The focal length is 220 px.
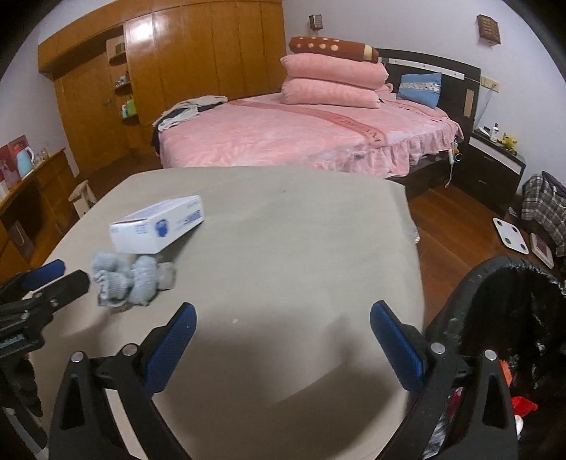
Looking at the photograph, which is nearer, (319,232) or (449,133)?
(319,232)

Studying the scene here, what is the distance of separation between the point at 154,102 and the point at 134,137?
1.974 feet

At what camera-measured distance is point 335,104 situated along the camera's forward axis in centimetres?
106.0

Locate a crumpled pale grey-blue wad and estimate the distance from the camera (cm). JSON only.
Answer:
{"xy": [124, 280], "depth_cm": 14.0}

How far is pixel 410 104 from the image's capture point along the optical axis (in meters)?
1.205

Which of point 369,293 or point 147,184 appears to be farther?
point 147,184

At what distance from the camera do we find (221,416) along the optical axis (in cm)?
10.4

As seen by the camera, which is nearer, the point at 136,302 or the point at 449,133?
the point at 136,302

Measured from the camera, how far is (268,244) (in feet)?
0.714

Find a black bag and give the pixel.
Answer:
(513, 318)

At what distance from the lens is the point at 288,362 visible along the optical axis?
133mm

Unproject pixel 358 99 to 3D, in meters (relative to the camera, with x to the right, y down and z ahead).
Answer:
(0.436, -0.816, 1.002)

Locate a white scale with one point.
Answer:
(509,235)

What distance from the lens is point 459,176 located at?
1.171 meters

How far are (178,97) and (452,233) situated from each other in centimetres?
321.9

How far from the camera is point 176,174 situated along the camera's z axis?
371mm

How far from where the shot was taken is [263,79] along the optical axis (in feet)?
8.611

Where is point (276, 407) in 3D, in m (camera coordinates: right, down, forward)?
(-0.004, 0.106, 0.110)

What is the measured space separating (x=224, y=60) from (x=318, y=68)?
2205 mm

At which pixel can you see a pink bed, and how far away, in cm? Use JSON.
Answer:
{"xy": [301, 131], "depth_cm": 67.4}

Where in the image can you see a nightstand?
[495, 166]

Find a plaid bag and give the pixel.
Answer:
(545, 205)
